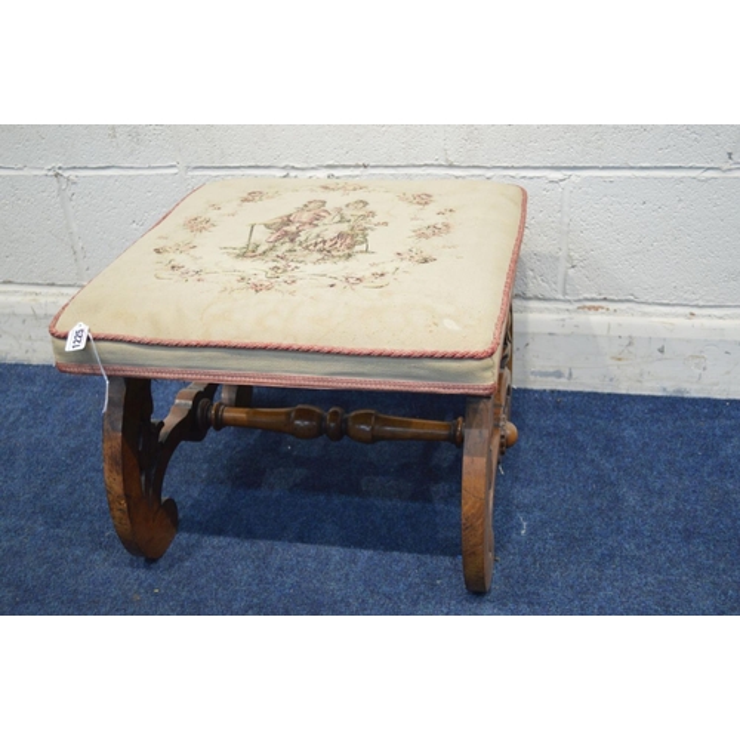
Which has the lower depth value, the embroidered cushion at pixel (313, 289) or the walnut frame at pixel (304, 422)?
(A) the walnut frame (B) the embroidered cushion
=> B
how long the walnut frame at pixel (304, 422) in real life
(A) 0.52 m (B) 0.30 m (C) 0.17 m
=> A
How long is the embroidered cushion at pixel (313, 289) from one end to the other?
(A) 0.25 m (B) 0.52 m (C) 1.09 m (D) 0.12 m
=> B
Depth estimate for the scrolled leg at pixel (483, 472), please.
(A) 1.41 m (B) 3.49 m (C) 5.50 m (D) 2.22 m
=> A
